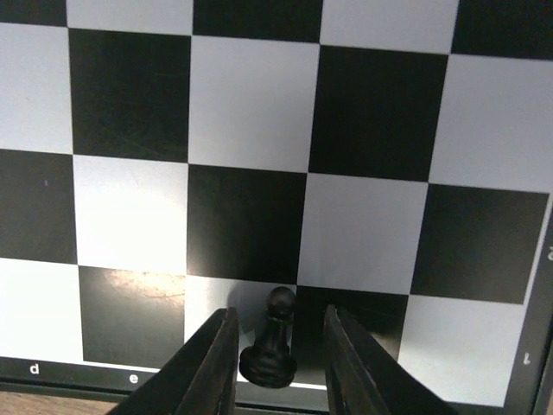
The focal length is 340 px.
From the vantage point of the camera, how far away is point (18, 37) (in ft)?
0.279

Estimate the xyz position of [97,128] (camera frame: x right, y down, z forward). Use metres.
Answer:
(-0.047, -0.021, 0.088)

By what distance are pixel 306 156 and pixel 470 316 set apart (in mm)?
64

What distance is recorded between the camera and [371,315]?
0.312 ft

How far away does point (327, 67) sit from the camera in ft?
0.272

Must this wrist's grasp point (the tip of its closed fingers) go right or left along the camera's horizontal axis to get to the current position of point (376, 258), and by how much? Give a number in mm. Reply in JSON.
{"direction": "right", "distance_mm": 26}

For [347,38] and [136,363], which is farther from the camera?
[136,363]

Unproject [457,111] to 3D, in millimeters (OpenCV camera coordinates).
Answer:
(46, -24, 84)

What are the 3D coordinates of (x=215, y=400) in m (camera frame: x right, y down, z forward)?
(-0.014, 0.044, 0.077)

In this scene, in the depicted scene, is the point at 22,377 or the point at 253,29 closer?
the point at 253,29

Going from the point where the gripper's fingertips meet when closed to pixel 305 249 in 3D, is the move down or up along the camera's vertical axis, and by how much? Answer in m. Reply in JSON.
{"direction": "up", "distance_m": 0.023}

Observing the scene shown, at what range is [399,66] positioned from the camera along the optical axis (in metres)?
0.082

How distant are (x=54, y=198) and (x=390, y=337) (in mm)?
103

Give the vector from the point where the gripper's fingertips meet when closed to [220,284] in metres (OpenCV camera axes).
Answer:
(-0.017, -0.013, 0.000)

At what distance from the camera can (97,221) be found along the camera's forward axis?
0.093 m

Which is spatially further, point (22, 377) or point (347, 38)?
point (22, 377)

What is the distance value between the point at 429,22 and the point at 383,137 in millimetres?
29

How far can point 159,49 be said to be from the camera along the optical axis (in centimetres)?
8.4

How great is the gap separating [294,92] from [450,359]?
8.7 cm

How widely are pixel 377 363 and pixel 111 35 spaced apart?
9.6 centimetres

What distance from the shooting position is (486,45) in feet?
0.263

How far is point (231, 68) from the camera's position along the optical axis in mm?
84

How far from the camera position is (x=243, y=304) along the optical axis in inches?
3.79

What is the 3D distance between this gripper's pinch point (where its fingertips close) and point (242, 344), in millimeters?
13

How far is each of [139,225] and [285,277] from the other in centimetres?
4.3
